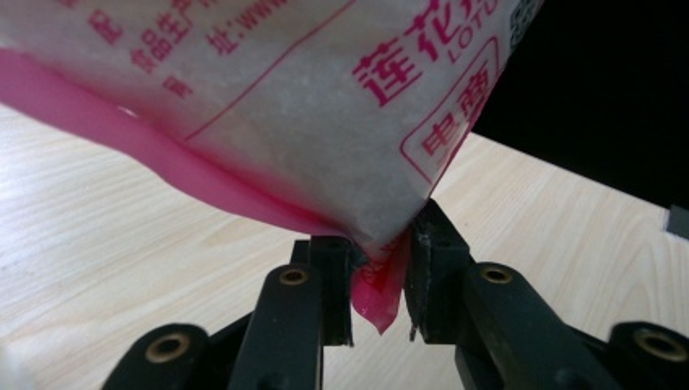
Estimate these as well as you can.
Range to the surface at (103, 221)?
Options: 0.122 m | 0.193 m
0.193 m
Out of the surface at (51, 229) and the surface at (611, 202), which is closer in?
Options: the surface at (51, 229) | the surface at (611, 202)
the surface at (51, 229)
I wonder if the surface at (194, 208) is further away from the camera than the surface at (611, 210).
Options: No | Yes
No
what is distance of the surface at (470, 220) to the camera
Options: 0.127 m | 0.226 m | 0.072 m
0.226 m
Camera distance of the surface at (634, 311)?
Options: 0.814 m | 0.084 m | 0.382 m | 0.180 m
0.180 m
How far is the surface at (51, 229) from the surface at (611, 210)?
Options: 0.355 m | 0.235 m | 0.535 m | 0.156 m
0.355 m
